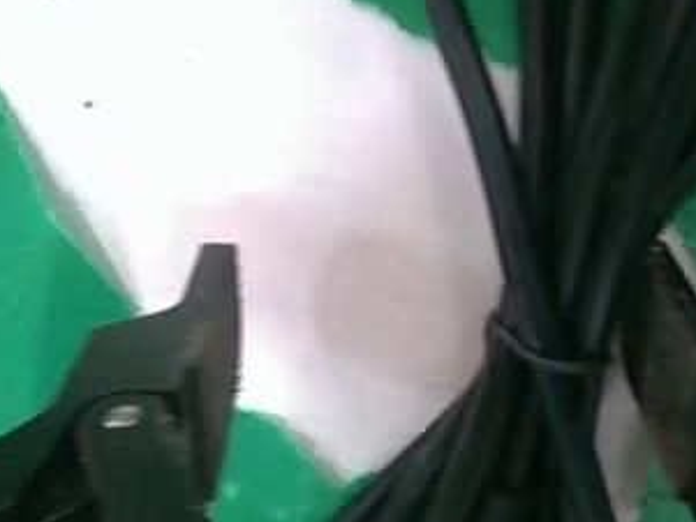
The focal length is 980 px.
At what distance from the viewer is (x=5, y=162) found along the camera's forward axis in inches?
9.54

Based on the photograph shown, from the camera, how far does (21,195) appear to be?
24.3 centimetres

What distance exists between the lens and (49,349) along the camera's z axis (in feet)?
0.817

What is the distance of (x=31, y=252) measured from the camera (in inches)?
9.66
